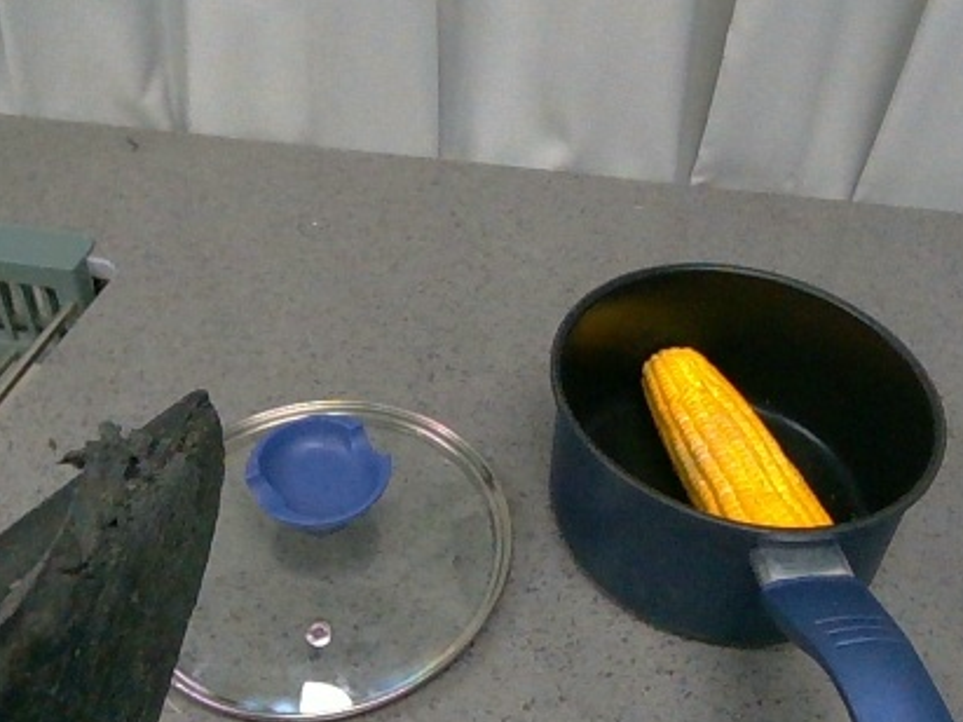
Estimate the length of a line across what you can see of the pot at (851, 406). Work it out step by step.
True size ≈ 13.2 cm
Opposite edges: (581, 564), (895, 524)
Size in pixels = sqrt((895 - 581)^2 + (564 - 524)^2) = 317 px
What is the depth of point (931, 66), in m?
0.644
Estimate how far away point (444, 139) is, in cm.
74.2
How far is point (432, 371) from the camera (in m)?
0.529
